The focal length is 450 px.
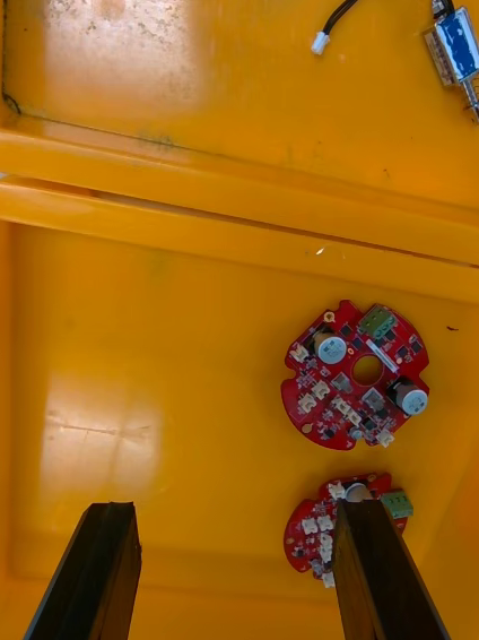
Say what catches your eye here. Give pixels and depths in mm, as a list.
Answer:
- yellow bin [149,328]: 257 mm

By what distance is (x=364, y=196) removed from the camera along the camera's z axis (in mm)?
220

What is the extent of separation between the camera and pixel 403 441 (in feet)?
0.97

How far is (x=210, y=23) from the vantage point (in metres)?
0.20

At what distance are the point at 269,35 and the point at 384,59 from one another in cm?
5.7

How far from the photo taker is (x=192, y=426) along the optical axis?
0.929 ft

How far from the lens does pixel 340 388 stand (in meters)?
0.26

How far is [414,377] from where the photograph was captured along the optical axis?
271 mm

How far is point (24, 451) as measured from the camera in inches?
11.29

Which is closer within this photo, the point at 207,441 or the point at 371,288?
the point at 371,288

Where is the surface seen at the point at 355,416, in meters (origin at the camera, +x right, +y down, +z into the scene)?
(0.069, 0.058, 0.267)

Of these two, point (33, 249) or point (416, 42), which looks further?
point (33, 249)

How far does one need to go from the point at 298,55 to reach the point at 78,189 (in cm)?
12.5

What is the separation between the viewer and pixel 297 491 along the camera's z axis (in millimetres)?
306

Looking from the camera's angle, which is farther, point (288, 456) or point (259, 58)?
point (288, 456)

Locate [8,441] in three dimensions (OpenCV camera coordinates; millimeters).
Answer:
(-145, 76, 280)

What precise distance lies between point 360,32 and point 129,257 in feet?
0.53

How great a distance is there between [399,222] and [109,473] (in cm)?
23.7
